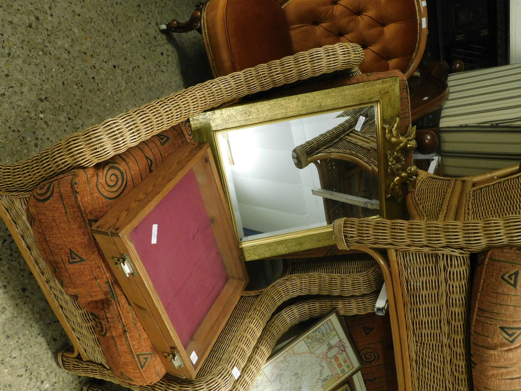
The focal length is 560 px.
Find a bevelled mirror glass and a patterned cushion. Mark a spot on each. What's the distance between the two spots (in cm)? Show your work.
Bevelled mirror glass: at (304, 164), depth: about 171.7 cm
Patterned cushion: at (84, 255), depth: about 131.4 cm
Gap in the image plane: about 59.5 cm
Depth gap = 171.7 - 131.4 = 40.3 cm
Distance = sqrt(gap in the image plane^2 + depth gap^2) = sqrt(59.5^2 + 40.3^2) = 71.9 cm
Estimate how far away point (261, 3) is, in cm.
195.9
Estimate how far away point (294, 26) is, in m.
2.216
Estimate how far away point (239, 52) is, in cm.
184.0
